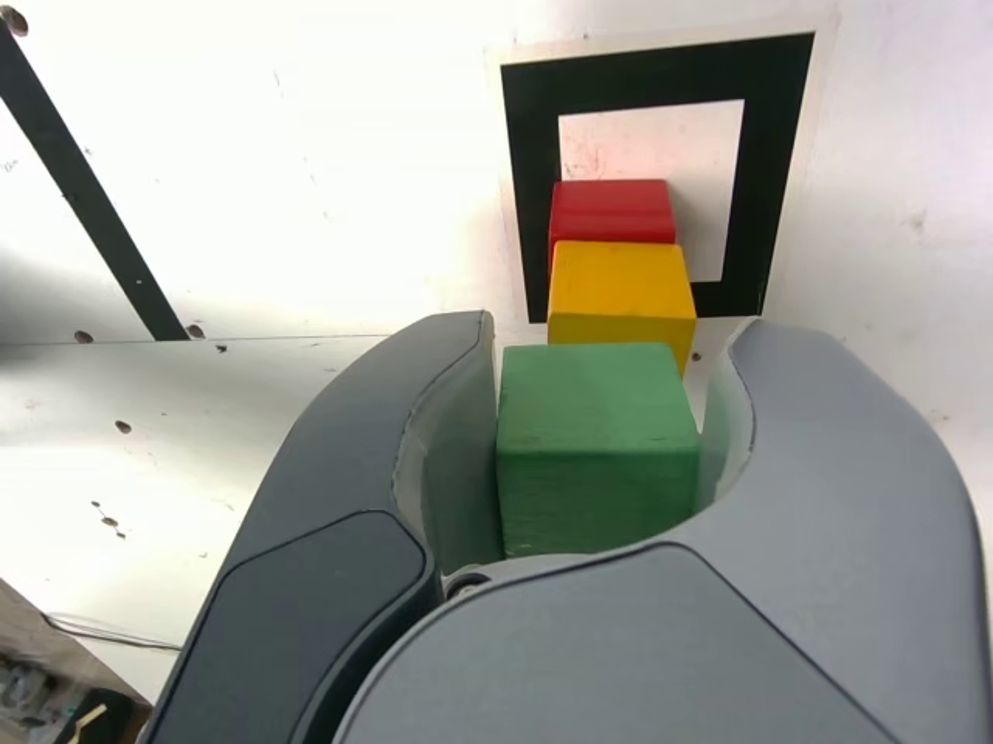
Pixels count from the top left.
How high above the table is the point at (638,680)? 7.6 inches
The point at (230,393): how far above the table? 0.0 inches
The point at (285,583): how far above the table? 7.2 inches
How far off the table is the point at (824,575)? 7.2 inches
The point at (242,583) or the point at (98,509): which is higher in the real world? The point at (242,583)
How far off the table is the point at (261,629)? 7.5 inches
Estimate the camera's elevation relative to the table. 8.5 inches
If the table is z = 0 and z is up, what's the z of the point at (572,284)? 2.6 inches
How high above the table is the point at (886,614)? 7.3 inches
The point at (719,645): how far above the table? 7.5 inches
